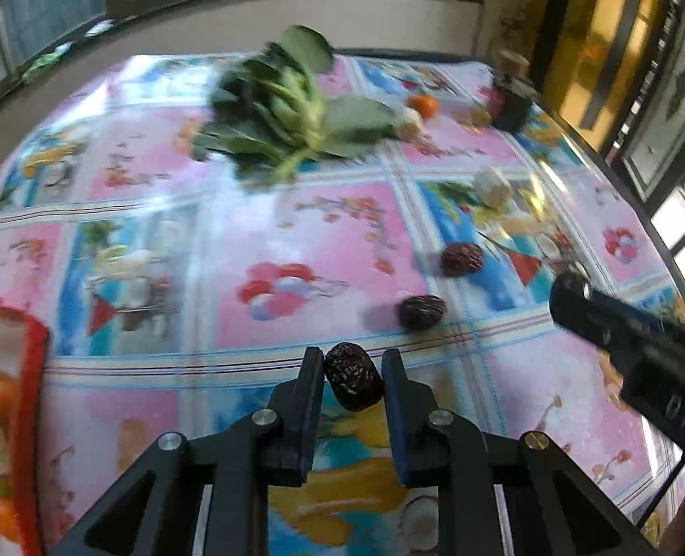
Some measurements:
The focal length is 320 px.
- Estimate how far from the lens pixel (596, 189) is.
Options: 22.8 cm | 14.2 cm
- 22.8 cm
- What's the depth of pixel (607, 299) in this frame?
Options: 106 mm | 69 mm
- 106 mm
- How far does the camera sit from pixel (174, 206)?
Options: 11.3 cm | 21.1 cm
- 21.1 cm
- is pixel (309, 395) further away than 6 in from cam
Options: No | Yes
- No
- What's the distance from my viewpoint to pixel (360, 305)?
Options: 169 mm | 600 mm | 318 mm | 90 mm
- 169 mm
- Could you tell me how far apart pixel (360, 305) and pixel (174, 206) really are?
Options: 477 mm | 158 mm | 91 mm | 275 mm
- 158 mm
